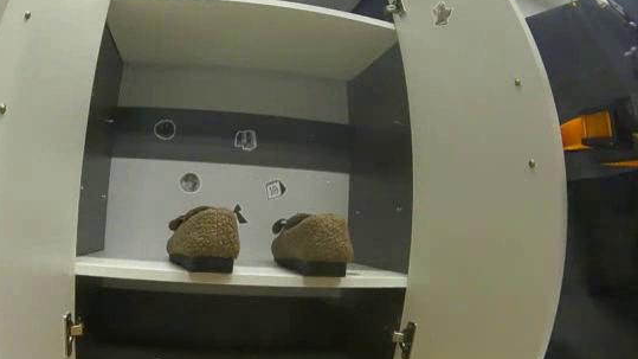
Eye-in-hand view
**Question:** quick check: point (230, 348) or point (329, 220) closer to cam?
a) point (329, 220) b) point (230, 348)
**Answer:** a

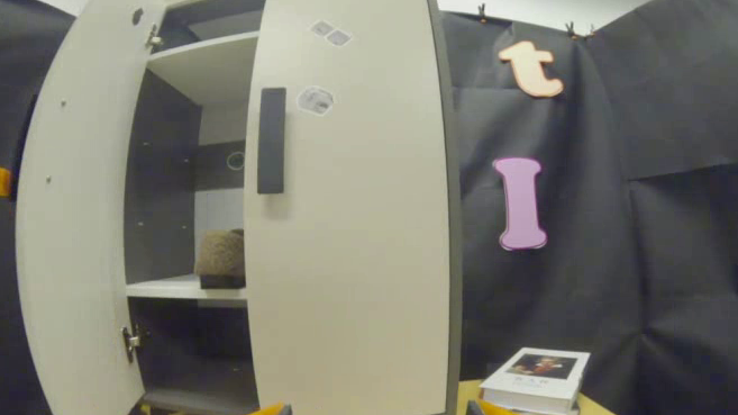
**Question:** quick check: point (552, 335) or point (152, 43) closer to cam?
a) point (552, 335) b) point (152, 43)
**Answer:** b

